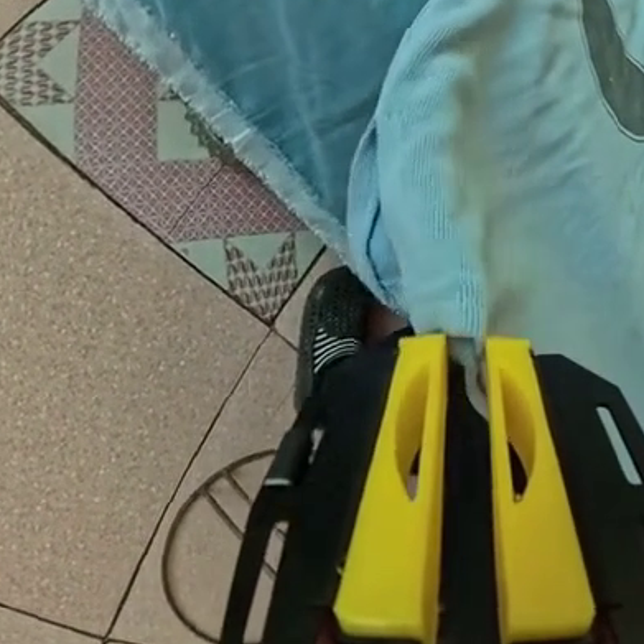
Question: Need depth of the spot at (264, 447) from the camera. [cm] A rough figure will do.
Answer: ~95 centimeters

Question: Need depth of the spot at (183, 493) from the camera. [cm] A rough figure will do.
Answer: ~87 centimeters

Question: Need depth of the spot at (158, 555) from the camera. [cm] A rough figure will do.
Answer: ~85 centimeters

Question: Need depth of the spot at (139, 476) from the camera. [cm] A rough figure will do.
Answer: ~83 centimeters

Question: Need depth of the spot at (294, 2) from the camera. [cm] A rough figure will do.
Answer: ~34 centimeters

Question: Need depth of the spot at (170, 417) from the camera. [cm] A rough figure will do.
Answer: ~85 centimeters

